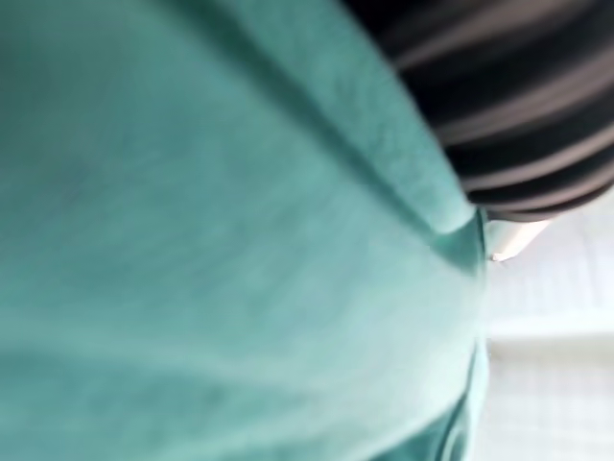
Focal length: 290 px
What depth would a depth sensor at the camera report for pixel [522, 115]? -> 7 cm
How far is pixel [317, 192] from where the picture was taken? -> 7 cm
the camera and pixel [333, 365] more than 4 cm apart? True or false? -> True
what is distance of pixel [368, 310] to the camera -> 9 cm
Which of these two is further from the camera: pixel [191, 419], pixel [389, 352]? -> Pixel [389, 352]
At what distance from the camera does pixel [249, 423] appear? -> 8 cm
